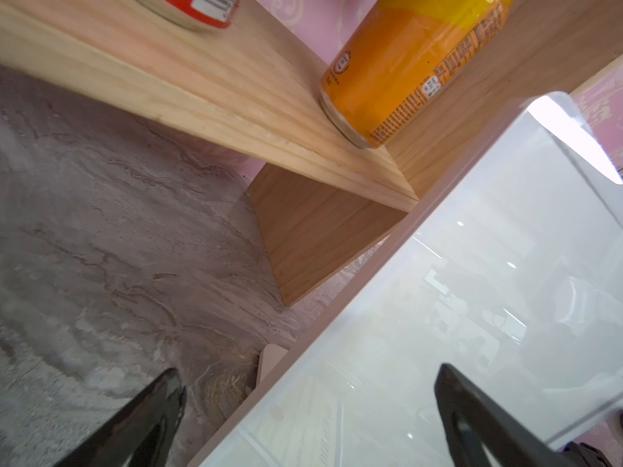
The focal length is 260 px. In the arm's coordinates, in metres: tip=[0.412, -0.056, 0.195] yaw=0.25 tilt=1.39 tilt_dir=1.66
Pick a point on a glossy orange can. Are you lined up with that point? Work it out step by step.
Glossy orange can: at (412, 43)
Spot straight below the gripper: (141, 463)
Gap right in the image ≈ -0.009 m (as if seen from straight overhead; perspective puts the point's pixel right of the landing spot)
Gap up in the image ≈ 0.133 m
Image right, in the arm's axes = (cos(yaw), sin(yaw)) = (cos(0.25), sin(0.25)) = (0.969, 0.247)
Image up, in the arm's axes = (-sin(yaw), cos(yaw)) = (-0.247, 0.969)
Move = gap right · image right + gap up · image up = -0.009 · (0.969, 0.247) + 0.133 · (-0.247, 0.969) = (-0.042, 0.127) m
Target = tip + move = (0.412, -0.056) + (-0.042, 0.127) = (0.370, 0.071) m
Length of the move = √((-0.042)² + 0.127²) = 0.134 m
Lined up (within 0.02 m)? 0.134 ≥ 0.02, so no
